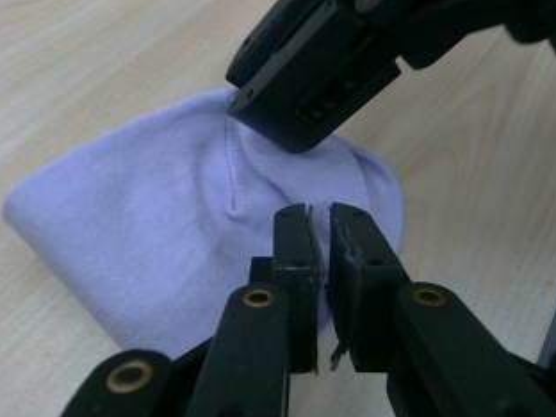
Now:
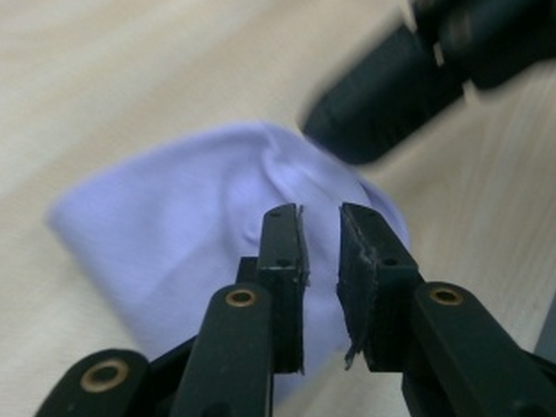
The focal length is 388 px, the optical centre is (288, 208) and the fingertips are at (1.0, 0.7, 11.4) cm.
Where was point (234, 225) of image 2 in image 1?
[212, 203]
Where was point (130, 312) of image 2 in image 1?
[104, 307]
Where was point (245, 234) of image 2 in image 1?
[226, 212]
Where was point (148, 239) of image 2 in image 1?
[116, 226]
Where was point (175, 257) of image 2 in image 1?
[147, 243]
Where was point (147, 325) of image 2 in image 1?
[122, 319]
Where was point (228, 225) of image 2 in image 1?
[206, 204]
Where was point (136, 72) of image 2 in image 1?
[115, 40]
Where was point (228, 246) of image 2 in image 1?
[207, 226]
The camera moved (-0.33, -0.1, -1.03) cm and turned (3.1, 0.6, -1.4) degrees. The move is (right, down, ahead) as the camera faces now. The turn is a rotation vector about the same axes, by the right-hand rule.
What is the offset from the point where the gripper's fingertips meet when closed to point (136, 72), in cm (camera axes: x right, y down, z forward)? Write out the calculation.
Match in image 1: (115, 40)
Lens distortion: small
Corrected for the turn = (115, 40) rotated by (-3.1, -0.6, 1.4) degrees = (118, 60)
Disparity in x = 118 - 136 = -18 px
Pixels from centre = 118 - 288 = -170 px
Depth = (focal length · move right - pixels from centre · move ahead) / disparity = (388 · (-0.33) - (-170) · (-1.03)) / (-18) = (-128.04 - 175.1) / (-18) = -303.14 / (-18) = 16.8 cm
Right of the camera = (x - centre x) · depth / focal length = (136 - 288) · 16.8 / 388 = -6.6 cm
Down from the camera = (y - centre y) · depth / focal length = (72 - 208) · 16.8 / 388 = -5.9 cm
From the fingertips = (right, down, depth) - fingertips = (-6.6, -5.9, 16.8) - (1.0, 0.7, 11.4) = (-7.6, -6.6, 5.4) cm
If I closed now, would that point be between the fingertips? no
